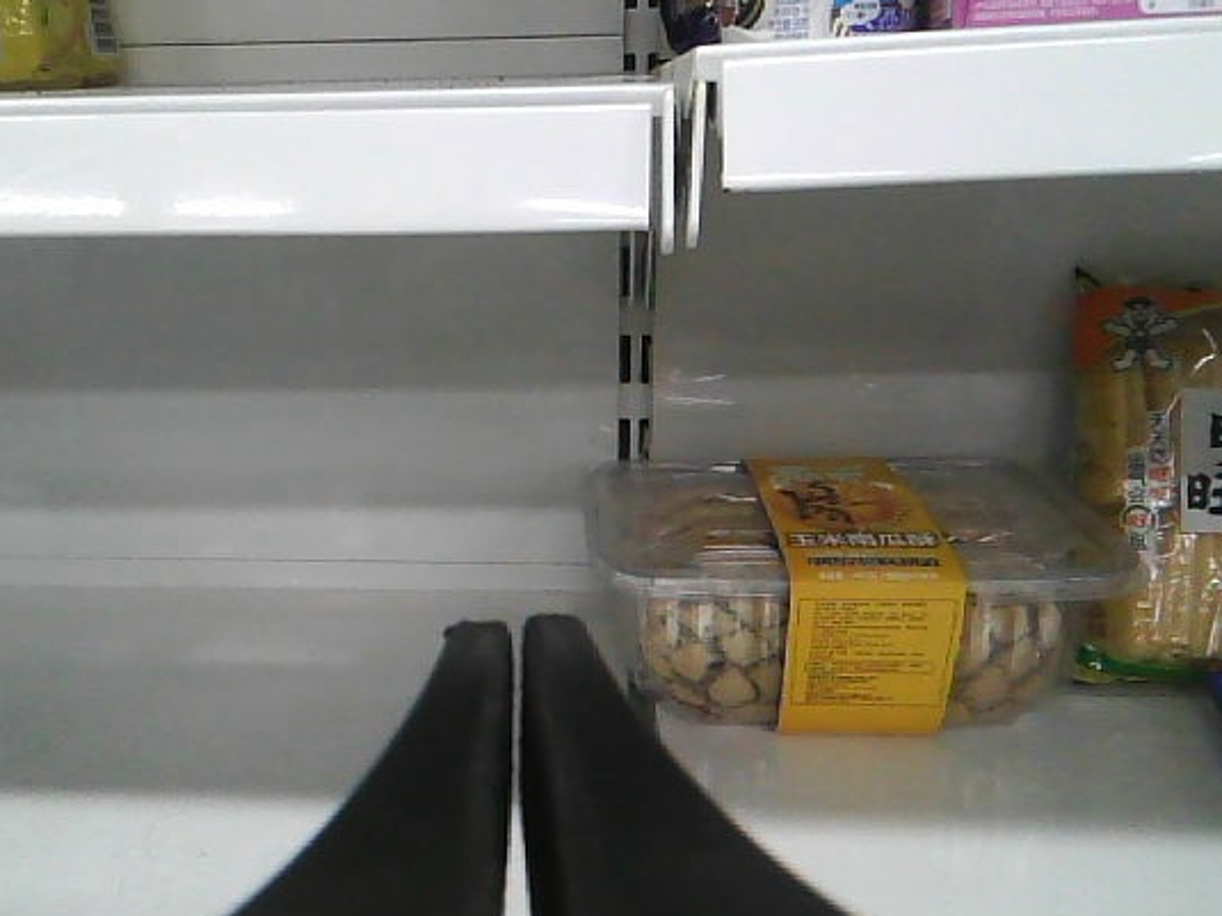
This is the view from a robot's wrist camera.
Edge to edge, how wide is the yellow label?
Around 7.2 cm across.
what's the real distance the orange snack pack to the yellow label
My estimate is 18.1 cm.
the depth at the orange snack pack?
I'd say 54.5 cm.
